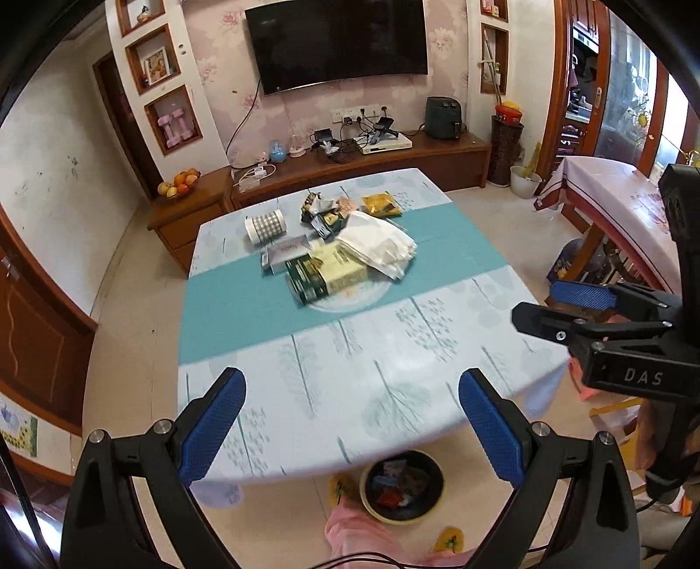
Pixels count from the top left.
distance camera to pixel 429,177: 161.5 cm
nearest pick (the fruit bowl at 178,184, the round bin at 403,520): the round bin
the checked roll at 266,226 depth: 54.7 cm
estimated 3D distance, the wooden TV cabinet at 394,158 to the checked roll at 266,226: 120.0 cm
pixel 296,360 depth estimate: 40.0 cm
the white crumpled bag at 379,247 depth (from camera): 44.8 cm
distance from camera to the yellow packet at 381,205: 57.0 cm
pixel 239,223 behind the grey carton at 287,252 (depth): 13.1 cm
